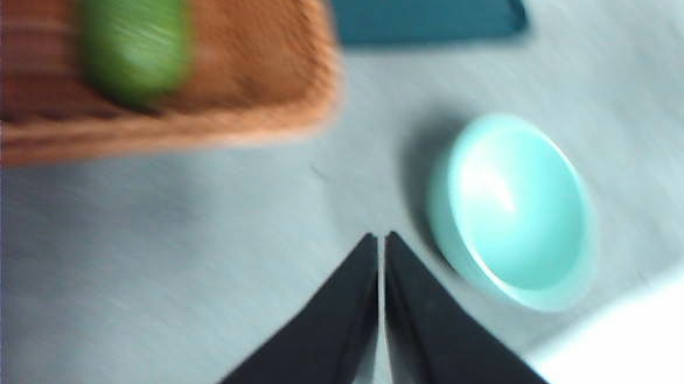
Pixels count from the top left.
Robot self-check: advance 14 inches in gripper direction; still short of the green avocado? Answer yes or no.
no
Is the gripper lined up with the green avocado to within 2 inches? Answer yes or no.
no
